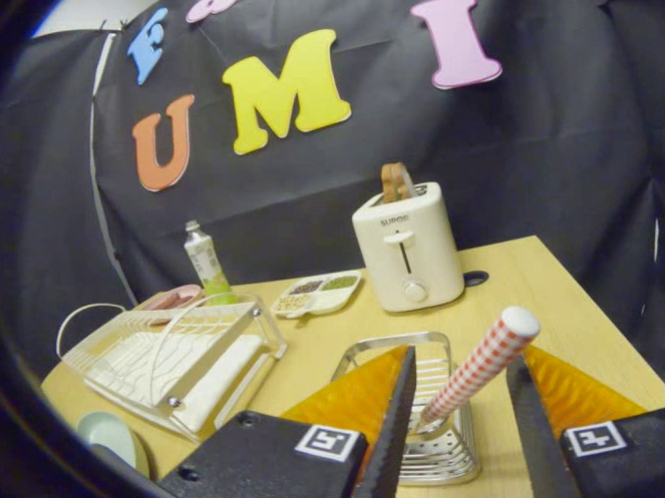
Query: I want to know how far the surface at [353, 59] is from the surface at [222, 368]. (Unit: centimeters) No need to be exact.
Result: roughly 73 centimeters
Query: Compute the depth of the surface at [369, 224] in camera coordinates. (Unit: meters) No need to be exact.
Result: Roughly 0.39 meters from the viewpoint.
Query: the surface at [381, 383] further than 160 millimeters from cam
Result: nope
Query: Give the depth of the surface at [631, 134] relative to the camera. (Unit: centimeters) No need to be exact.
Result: Looks like 41 centimeters.
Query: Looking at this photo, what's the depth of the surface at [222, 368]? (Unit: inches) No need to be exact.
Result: 16 inches or so.
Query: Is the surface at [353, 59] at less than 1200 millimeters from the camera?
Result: yep
